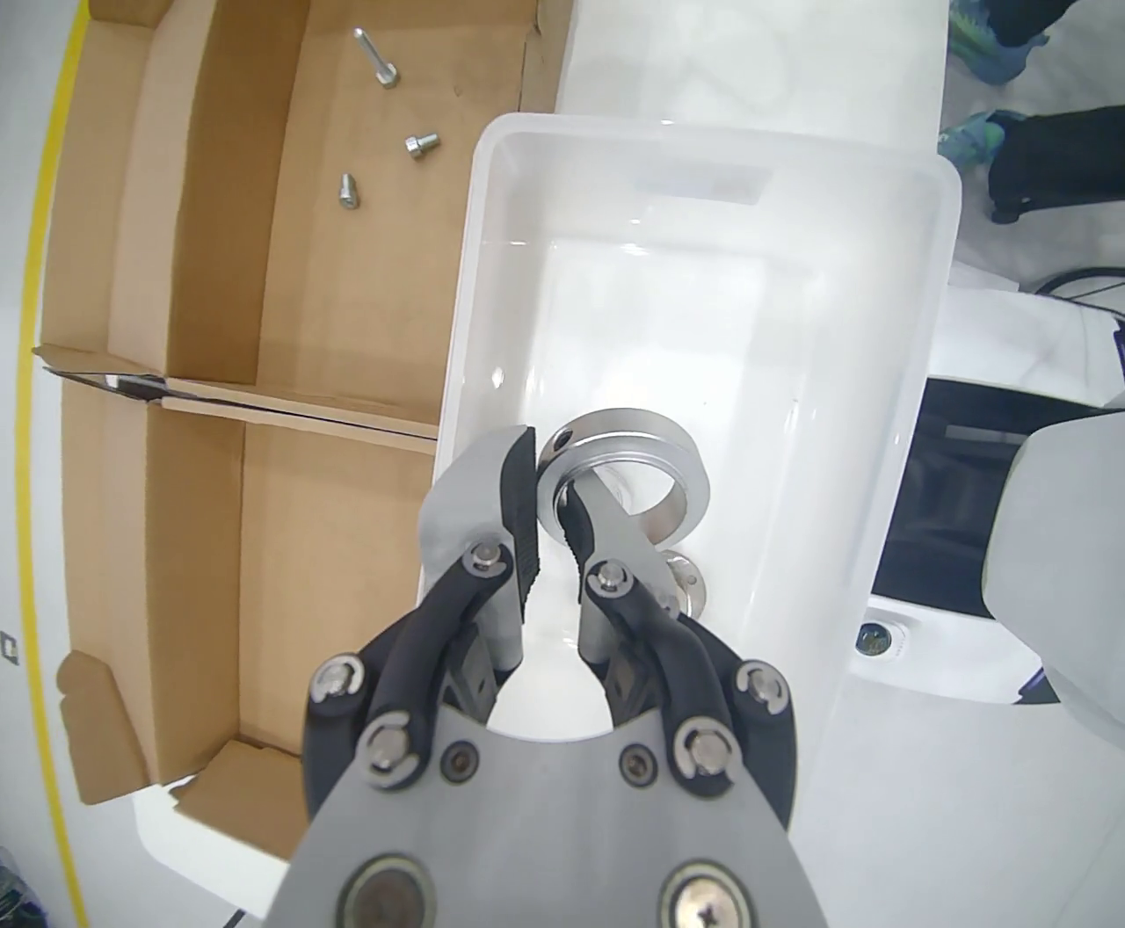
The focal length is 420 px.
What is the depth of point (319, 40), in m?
0.282
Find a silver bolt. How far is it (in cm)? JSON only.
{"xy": [388, 76], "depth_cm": 26.9}
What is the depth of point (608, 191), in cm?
21.6
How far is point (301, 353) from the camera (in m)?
0.311
